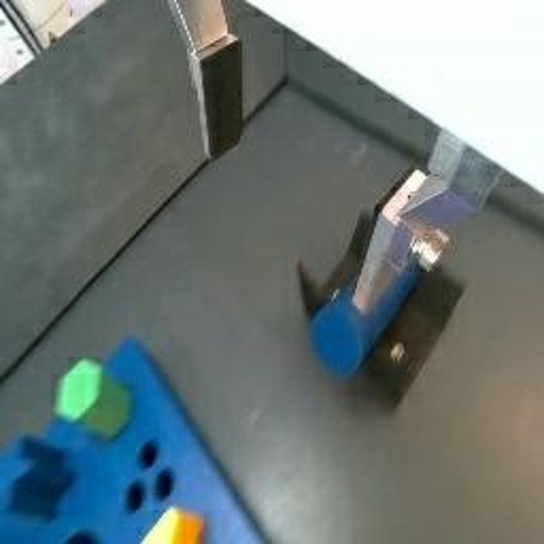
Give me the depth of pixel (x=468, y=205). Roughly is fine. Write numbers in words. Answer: nine centimetres
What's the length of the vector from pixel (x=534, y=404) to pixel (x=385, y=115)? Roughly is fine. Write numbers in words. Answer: thirty-one centimetres
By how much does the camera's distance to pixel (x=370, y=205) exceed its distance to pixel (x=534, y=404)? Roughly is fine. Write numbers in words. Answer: thirteen centimetres
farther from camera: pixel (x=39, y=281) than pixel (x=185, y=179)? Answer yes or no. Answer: no
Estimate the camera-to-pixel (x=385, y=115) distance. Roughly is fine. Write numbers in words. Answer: forty-six centimetres
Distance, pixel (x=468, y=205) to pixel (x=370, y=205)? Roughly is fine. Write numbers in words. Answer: thirty-five centimetres
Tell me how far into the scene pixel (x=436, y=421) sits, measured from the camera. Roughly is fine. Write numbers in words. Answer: thirty centimetres
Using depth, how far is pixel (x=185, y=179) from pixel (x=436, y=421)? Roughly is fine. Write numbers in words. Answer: forty centimetres
